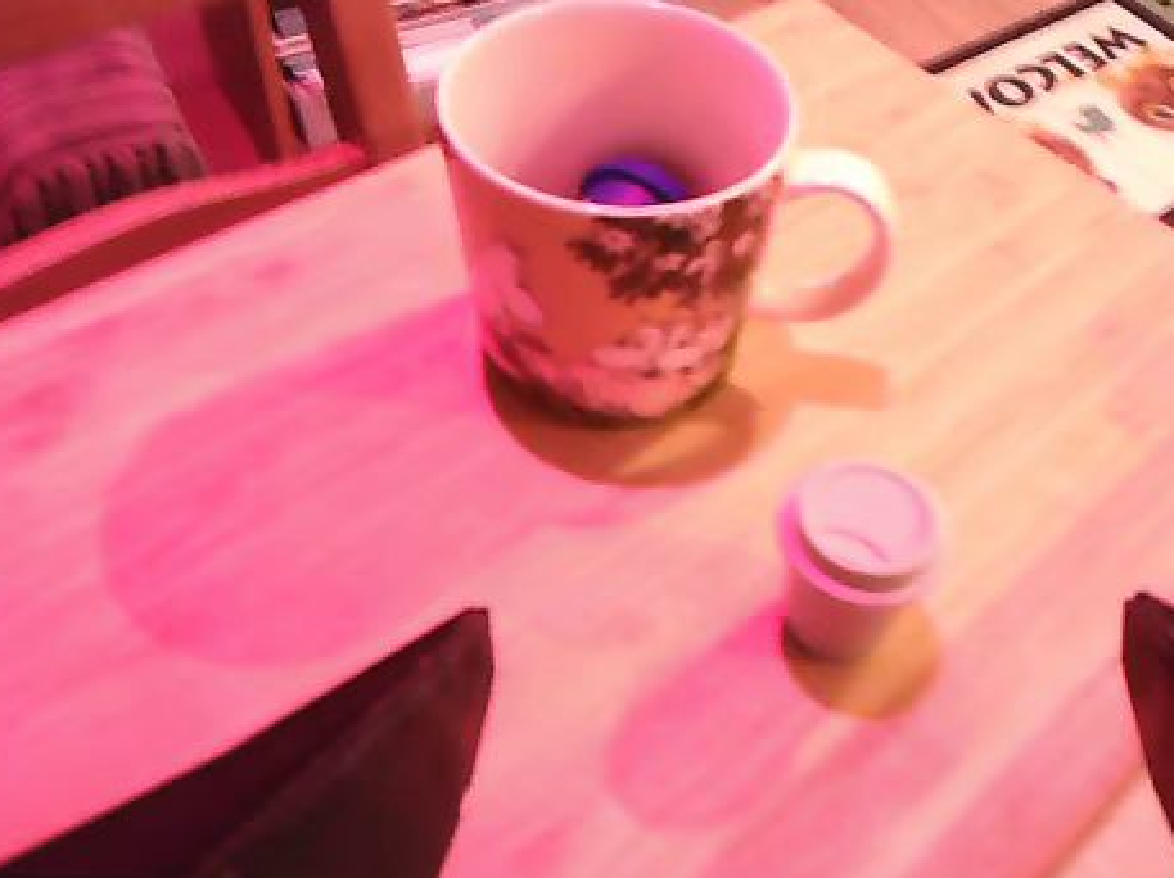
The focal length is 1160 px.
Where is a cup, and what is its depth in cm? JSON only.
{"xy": [615, 214], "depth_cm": 23.7}
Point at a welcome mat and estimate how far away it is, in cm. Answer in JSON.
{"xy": [1131, 75], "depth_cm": 174.9}
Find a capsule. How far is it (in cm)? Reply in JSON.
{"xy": [856, 558], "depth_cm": 23.4}
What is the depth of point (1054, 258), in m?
0.36
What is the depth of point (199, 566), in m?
0.26
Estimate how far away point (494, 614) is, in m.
0.26
